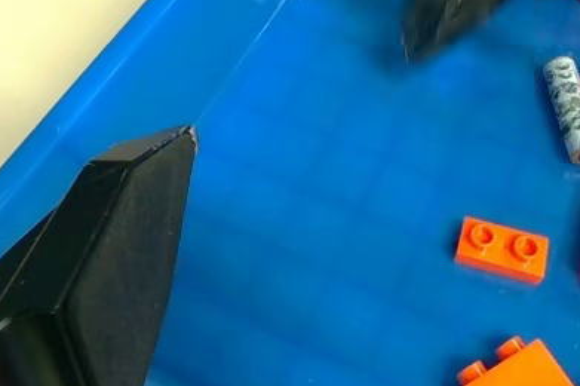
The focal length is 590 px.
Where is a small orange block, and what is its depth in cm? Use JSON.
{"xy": [511, 253], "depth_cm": 19.5}
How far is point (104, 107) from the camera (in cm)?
18.3
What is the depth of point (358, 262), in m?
0.20
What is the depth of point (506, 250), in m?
0.20
